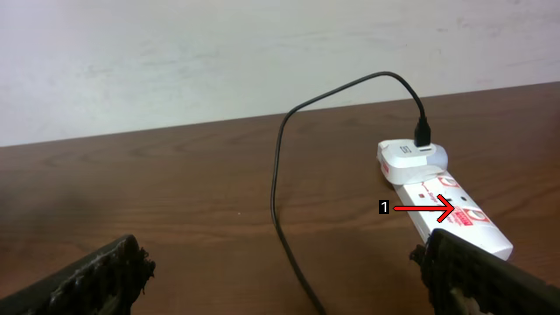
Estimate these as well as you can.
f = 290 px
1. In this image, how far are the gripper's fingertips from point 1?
about 10.5 inches
